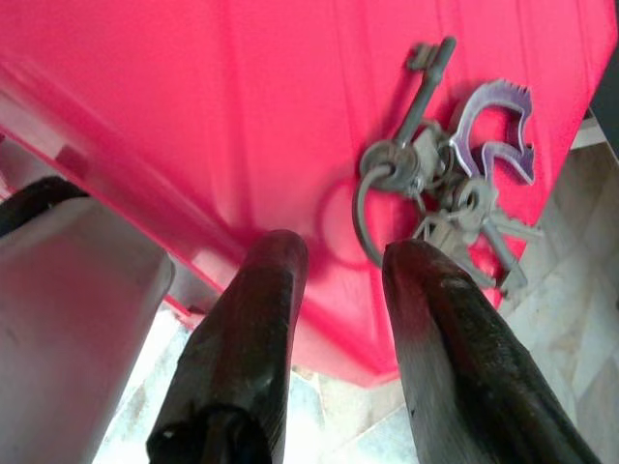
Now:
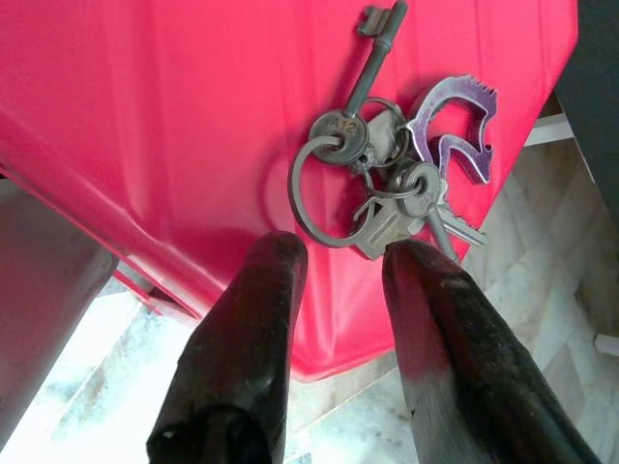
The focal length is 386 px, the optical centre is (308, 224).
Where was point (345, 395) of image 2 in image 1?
[383, 413]
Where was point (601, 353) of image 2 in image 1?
out of view
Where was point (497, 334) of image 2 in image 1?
on the gripper
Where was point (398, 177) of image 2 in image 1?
moved
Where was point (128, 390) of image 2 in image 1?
hidden
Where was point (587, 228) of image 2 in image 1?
out of view
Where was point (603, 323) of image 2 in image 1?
out of view
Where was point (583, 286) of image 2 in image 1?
out of view
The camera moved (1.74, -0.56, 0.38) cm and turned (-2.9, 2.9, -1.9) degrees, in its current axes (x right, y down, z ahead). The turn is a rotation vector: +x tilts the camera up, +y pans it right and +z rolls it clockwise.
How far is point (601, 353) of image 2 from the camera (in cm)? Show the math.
Same point in image 1: out of view, so can't triangulate
Depth ≈ 100.6 cm
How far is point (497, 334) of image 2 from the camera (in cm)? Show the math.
Same point in image 1: it moves with the camera, so can't triangulate
Depth ≈ 6.1 cm
